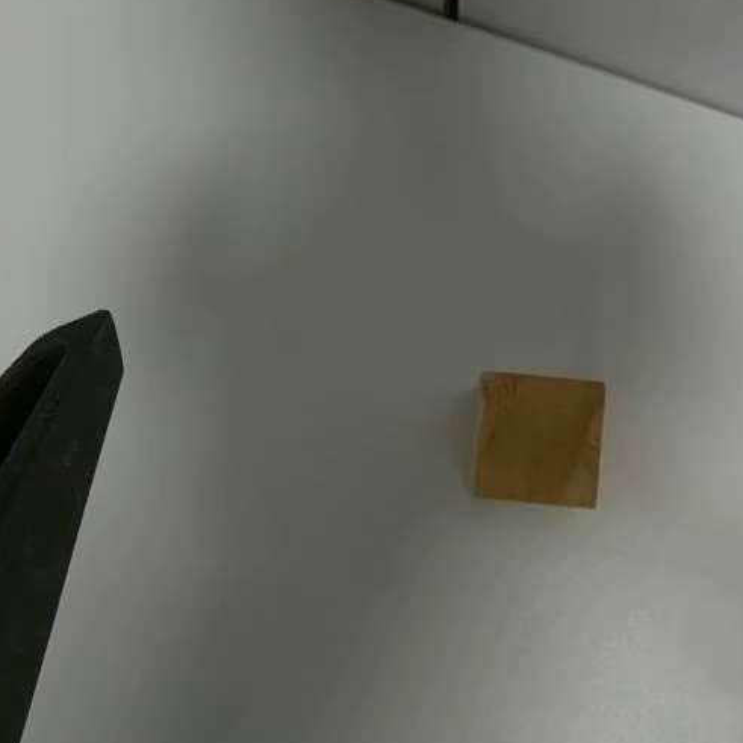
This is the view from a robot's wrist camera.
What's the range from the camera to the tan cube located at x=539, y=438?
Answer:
19.9 centimetres
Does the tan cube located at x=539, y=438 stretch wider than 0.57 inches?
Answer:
Yep
